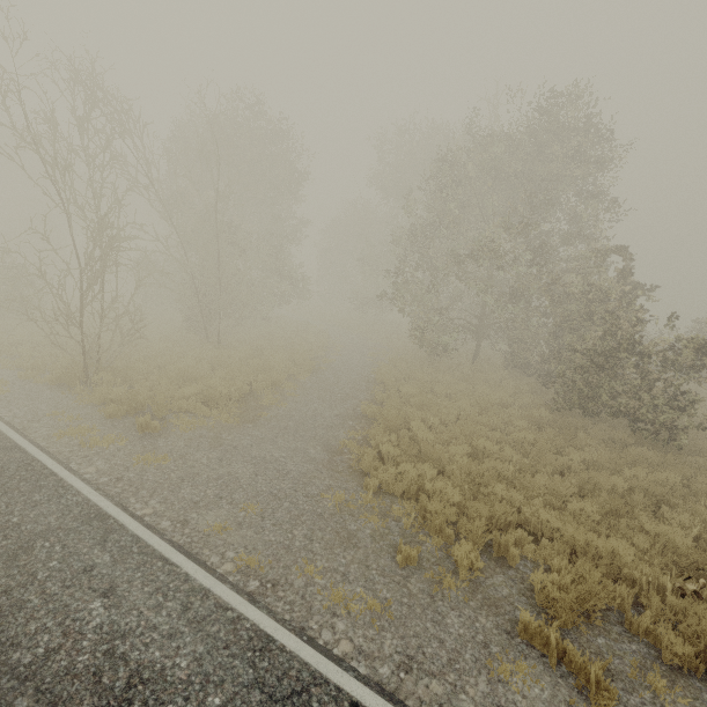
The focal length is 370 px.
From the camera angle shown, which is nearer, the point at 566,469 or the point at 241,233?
the point at 566,469

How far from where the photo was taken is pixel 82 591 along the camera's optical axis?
440 centimetres

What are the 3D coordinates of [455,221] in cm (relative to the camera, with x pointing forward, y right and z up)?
(1758, 478, 620)

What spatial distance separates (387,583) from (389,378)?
36.5 ft

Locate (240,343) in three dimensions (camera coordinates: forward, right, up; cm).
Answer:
(1865, -576, 51)

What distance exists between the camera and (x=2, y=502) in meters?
5.74

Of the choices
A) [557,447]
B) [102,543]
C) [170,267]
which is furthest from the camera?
[170,267]

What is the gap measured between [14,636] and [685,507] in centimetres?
1094

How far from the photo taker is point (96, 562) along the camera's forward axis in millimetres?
4856

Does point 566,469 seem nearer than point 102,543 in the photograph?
No

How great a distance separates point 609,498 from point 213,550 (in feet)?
26.3

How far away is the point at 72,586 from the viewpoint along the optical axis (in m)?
4.46

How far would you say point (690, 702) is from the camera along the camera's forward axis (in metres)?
4.20

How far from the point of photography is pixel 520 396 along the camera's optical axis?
594 inches

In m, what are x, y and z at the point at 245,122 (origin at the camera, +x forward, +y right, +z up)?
(23.59, -6.87, 14.72)

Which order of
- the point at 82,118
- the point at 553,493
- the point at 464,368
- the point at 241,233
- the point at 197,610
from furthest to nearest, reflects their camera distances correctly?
the point at 241,233 > the point at 464,368 > the point at 82,118 > the point at 553,493 > the point at 197,610

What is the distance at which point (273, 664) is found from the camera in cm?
389

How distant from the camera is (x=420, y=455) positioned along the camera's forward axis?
30.3 ft

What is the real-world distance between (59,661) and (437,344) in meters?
16.8

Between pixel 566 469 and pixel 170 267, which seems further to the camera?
pixel 170 267

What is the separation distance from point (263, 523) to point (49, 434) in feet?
19.4

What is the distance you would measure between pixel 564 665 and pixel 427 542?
7.52 feet

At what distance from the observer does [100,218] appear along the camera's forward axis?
10676mm
